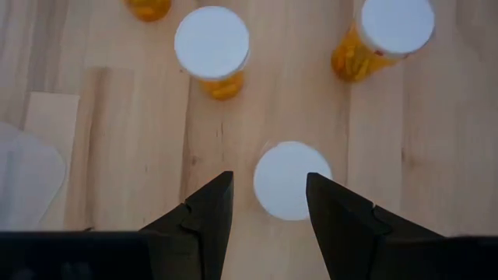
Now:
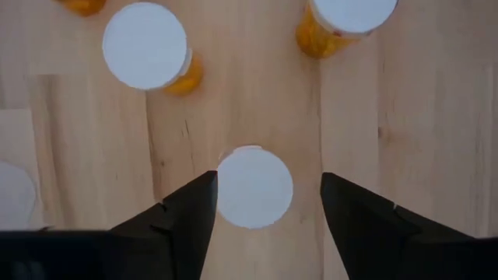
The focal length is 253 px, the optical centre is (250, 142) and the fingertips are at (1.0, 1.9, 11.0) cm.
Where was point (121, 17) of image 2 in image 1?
[196, 17]
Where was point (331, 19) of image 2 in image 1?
[374, 38]
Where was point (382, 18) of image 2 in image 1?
[420, 42]
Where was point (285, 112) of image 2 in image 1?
[315, 126]
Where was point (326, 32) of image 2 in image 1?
[368, 51]
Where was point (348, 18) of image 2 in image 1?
[390, 38]
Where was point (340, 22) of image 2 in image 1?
[382, 42]
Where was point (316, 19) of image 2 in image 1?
[360, 38]
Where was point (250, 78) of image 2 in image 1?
[285, 92]
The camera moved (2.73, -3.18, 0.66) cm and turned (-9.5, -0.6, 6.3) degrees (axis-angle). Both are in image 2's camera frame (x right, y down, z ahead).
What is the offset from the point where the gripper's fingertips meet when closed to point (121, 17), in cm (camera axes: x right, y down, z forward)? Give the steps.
Match in image 1: (196, 17)
Lens distortion: small
With the camera's turn undone = (196, 17) rotated by (9.5, 0.6, -6.3) degrees = (176, -32)
Shift in x = 176 - 121 = 55 px
Pixels from centre = 176 - 250 = -74 px
Depth = (focal length * move right - pixels from centre * move ahead) / shift = (253 * 2.73 - (-74) * 0.66) / 55 = (690.69 - (-48.84)) / 55 = 739.53 / 55 = 13.4 cm
Right of the camera ≈ -6.9 cm
Down from the camera ≈ -6.7 cm
Offset = (right, down, depth) - fingertips = (-6.9, -6.7, 13.4) - (1.0, 1.9, 11.0) = (-7.9, -8.6, 2.4) cm
Is that point where the fingertips would close? no
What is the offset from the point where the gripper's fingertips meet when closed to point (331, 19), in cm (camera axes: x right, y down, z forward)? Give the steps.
Match in image 1: (374, 38)
Lens distortion: small
With the camera's turn undone = (374, 38) rotated by (9.5, 0.6, -6.3) degrees = (373, -31)
Shift in y = -31 - 19 = -50 px
Pixels from centre = -31 - 142 = -173 px
Depth = (focal length * move down - pixels from centre * move ahead) / shift = (253 * (-3.18) - (-173) * 0.66) / (-50) = (-804.54 - (-114.18)) / (-50) = -690.36 / (-50) = 13.8 cm
Right of the camera = (x - centre x) * depth / focal length = (331 - 250) * 13.8 / 253 = 4.4 cm
Down from the camera = (y - centre y) * depth / focal length = (19 - 142) * 13.8 / 253 = -6.7 cm
Offset = (right, down, depth) - fingertips = (4.4, -6.7, 13.8) - (1.0, 1.9, 11.0) = (3.4, -8.6, 2.8) cm
Is that point where the fingertips would close? no
